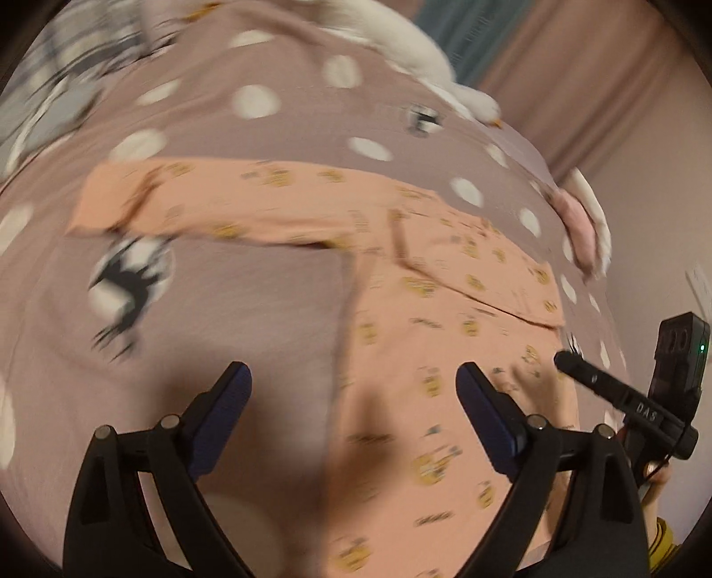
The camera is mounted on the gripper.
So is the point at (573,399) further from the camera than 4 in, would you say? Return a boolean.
True
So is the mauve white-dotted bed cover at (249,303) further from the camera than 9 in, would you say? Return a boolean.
False
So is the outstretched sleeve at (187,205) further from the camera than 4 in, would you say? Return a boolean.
True
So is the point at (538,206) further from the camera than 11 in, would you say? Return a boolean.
True
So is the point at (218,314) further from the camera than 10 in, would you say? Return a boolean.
False
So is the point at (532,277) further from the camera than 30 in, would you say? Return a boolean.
False
